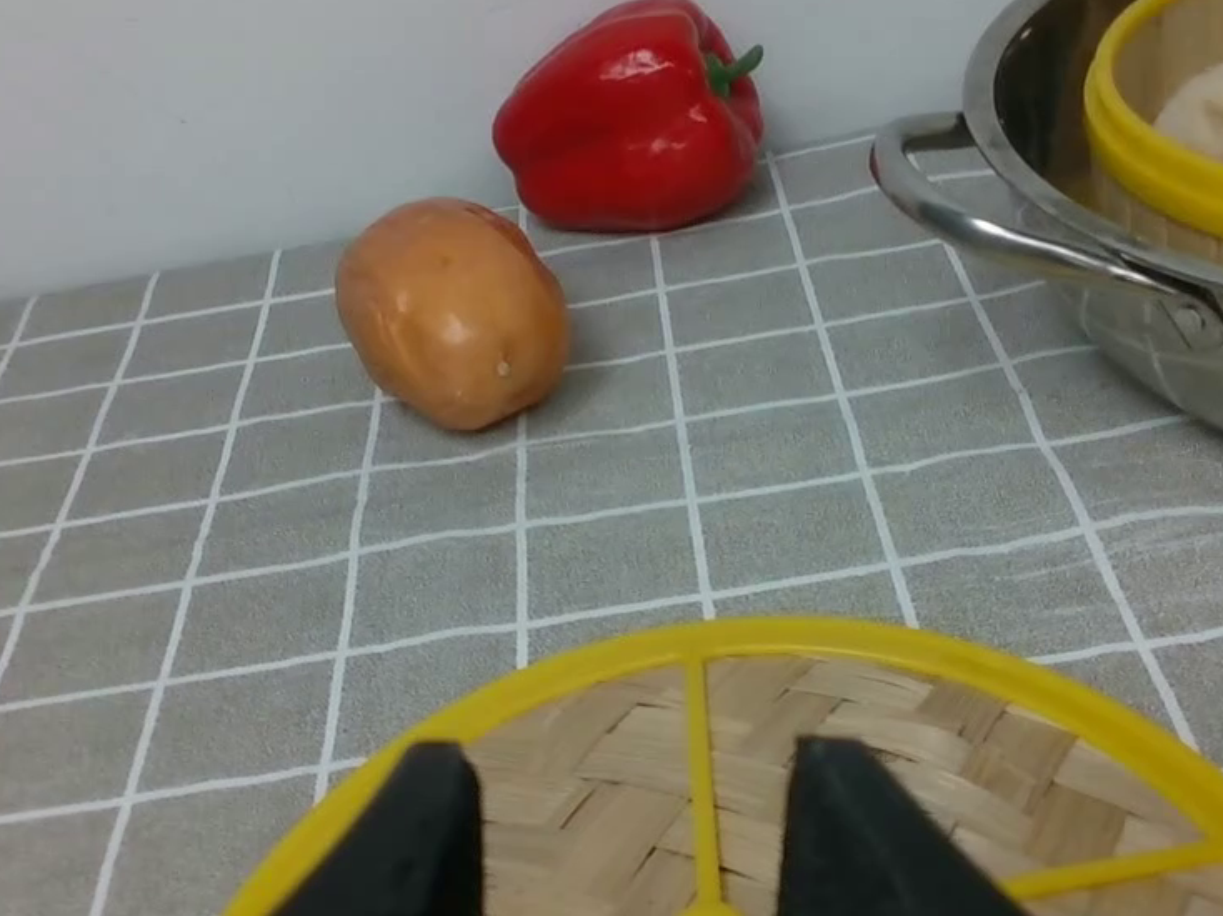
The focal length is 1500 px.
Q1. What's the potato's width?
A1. Probably around 5.6 cm.

